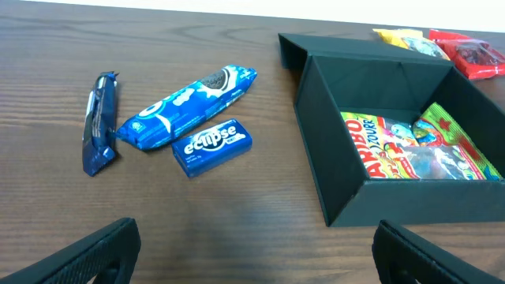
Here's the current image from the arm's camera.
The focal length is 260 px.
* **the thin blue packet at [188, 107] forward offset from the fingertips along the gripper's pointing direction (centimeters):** 19.6
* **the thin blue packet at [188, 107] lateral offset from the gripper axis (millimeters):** left by 71
